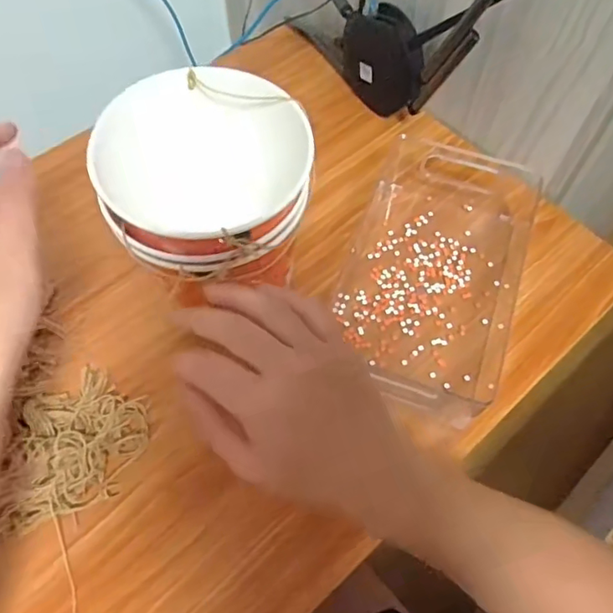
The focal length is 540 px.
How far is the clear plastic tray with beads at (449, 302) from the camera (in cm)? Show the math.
Edges: (464, 149), (401, 402)
True span ≈ 26.5 cm
Apparent span = √((464 − 401)² + (402 − 149)²) = 261 px
Distance = focal length × true span / apparent span = 540 × 26.5 / 261 = 54.8 cm
